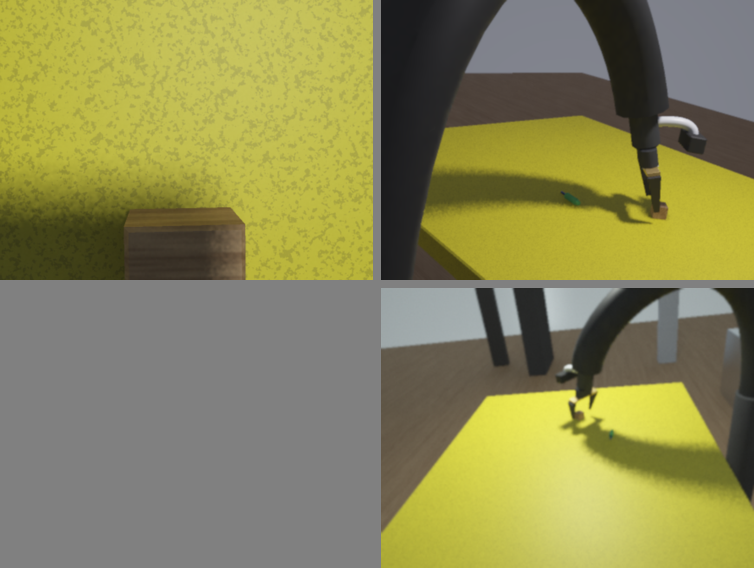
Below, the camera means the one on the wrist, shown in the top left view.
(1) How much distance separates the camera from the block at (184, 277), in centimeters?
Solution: 8.7 centimeters
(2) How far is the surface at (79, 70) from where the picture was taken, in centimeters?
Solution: 10.6 centimeters
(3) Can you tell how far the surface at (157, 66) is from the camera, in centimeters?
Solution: 10.7 centimeters
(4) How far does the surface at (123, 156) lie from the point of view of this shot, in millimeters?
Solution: 107 millimeters
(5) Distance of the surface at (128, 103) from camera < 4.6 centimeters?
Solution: No
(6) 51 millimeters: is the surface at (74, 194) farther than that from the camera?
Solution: Yes
